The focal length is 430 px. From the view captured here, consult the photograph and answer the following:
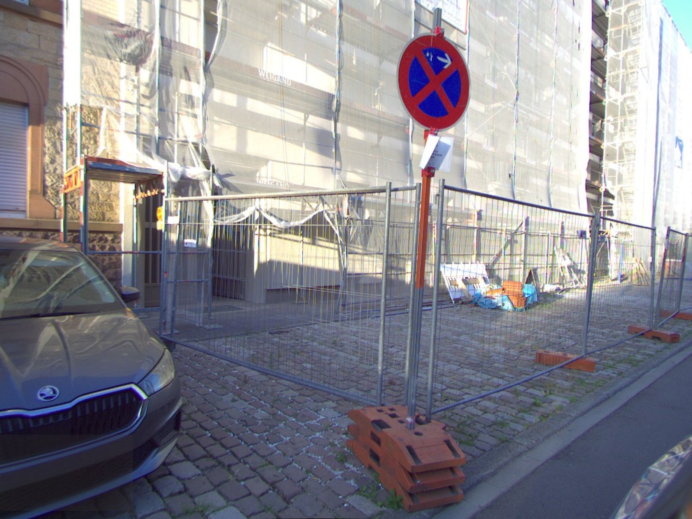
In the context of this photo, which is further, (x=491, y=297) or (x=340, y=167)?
(x=491, y=297)

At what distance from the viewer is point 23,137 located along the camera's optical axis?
22.1 ft

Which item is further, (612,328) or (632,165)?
(632,165)

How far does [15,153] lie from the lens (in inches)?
262

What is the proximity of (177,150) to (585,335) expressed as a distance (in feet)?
27.3

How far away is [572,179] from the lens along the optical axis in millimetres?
18007

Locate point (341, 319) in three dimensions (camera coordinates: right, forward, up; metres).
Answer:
(-0.10, 8.16, -1.09)

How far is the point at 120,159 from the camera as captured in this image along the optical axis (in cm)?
627

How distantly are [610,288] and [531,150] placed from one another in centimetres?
613

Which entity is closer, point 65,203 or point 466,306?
point 65,203

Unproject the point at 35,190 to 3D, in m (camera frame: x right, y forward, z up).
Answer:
(-5.12, 6.75, 1.10)

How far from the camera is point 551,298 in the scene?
1278 cm

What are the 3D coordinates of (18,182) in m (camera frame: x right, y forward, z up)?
(-5.40, 6.72, 1.22)

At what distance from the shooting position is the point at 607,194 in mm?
25639

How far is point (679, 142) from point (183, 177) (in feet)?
117

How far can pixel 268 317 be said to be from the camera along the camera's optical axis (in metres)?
7.92

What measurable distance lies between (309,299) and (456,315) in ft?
11.1

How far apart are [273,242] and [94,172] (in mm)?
4186

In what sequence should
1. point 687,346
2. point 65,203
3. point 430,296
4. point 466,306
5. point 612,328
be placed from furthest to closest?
point 430,296
point 466,306
point 612,328
point 687,346
point 65,203

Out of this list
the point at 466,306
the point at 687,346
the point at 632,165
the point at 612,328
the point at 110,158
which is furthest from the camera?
the point at 632,165

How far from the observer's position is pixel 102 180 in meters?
7.39

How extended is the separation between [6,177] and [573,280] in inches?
728

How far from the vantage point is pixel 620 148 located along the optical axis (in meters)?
20.8
